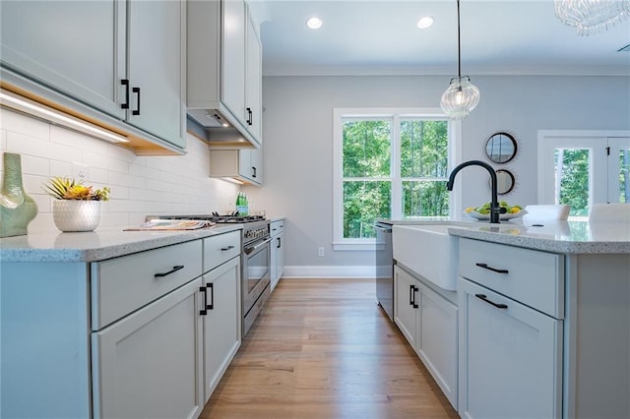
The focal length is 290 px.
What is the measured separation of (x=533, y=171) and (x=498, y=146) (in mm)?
623

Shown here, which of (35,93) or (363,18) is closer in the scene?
(35,93)

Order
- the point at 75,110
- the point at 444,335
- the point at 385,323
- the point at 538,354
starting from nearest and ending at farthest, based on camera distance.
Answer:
1. the point at 538,354
2. the point at 75,110
3. the point at 444,335
4. the point at 385,323

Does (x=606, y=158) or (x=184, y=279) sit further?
(x=606, y=158)

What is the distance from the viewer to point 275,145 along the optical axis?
4176 mm

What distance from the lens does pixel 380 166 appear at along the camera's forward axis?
4301 millimetres

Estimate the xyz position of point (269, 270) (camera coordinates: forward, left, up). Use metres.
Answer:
(2.88, 0.45, -0.60)

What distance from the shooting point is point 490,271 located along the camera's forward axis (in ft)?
3.38

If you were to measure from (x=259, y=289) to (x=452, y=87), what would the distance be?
2.61 metres

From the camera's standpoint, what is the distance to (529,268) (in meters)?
0.84

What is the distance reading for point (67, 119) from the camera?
1.15 m

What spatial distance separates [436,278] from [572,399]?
2.19 feet

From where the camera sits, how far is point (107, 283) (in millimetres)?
728

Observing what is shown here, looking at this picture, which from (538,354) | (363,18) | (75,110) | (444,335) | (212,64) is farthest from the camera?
(363,18)

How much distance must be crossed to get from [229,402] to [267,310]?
1.31 metres

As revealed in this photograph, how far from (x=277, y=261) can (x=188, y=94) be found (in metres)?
2.14

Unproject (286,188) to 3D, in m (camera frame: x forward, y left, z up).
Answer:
(4.18, 0.40, 0.30)

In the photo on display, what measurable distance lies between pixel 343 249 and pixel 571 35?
3799 mm

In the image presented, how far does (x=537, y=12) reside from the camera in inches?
120

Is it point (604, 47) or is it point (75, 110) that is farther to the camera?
point (604, 47)

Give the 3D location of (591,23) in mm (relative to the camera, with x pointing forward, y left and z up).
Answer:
(2092, -1970, 1331)

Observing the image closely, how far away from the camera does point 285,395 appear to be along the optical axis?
1.54 m

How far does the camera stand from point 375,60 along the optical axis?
3.94 meters
